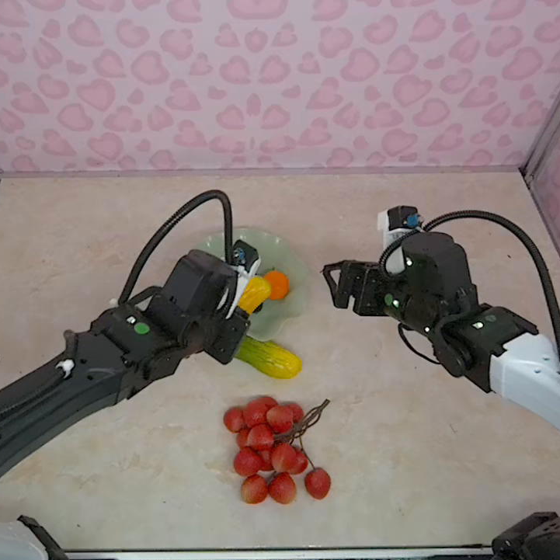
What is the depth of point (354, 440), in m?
0.875
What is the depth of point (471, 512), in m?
0.811
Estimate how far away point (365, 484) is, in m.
0.835
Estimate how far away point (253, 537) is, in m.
0.793
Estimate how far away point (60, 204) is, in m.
1.202
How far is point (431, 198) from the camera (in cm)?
120.5
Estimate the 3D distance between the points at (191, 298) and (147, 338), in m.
0.064
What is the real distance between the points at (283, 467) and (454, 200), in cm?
68.1
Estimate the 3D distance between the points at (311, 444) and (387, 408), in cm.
14.2
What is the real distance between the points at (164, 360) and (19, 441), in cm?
15.7
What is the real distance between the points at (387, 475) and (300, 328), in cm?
25.8
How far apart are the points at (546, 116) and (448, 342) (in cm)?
76.7
